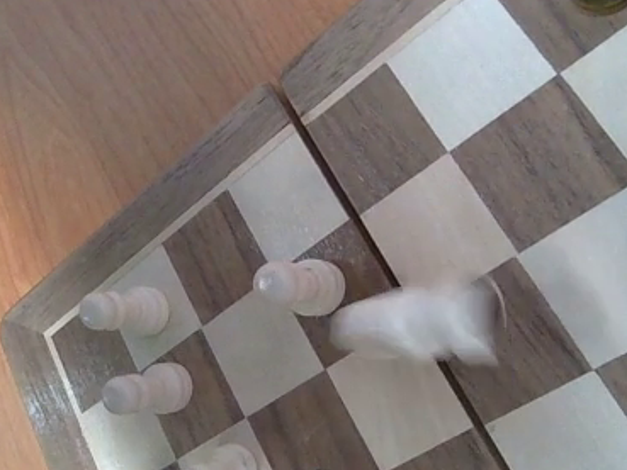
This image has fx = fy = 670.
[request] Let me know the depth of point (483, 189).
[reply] about 0.168 metres
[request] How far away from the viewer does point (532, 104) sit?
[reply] about 0.165 metres
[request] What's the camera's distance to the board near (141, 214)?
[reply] about 0.214 metres
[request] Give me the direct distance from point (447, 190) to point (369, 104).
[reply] about 0.032 metres
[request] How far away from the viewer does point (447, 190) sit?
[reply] about 0.171 metres
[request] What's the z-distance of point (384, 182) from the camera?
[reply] about 0.179 metres
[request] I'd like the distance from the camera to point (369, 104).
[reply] about 0.183 metres
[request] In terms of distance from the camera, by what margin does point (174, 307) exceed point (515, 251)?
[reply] about 0.042 metres
